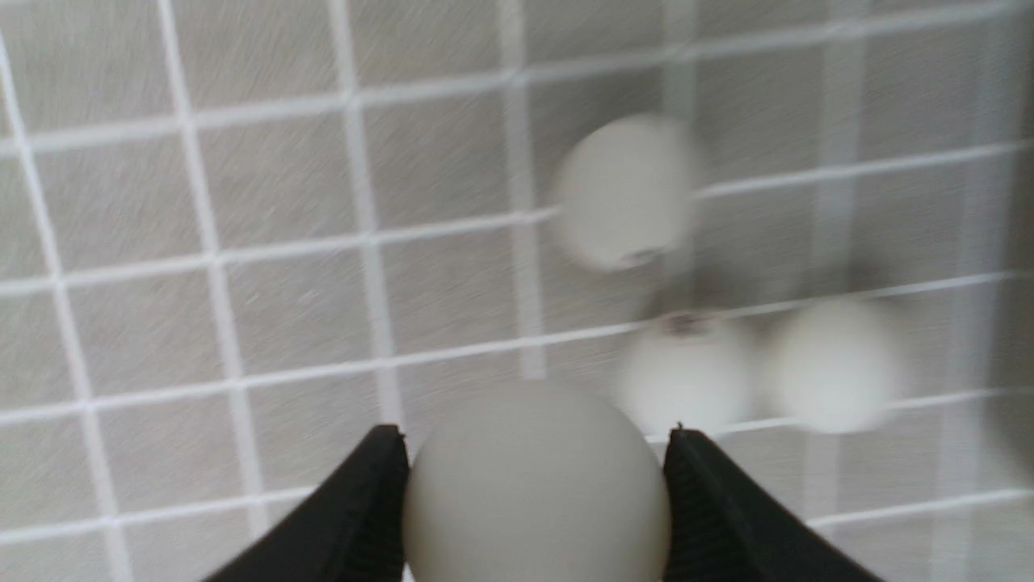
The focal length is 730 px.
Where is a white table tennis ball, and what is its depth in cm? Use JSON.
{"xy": [536, 506], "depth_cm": 9.6}
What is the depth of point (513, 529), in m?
0.095
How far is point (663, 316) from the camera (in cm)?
24.1
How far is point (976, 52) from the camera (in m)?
0.224
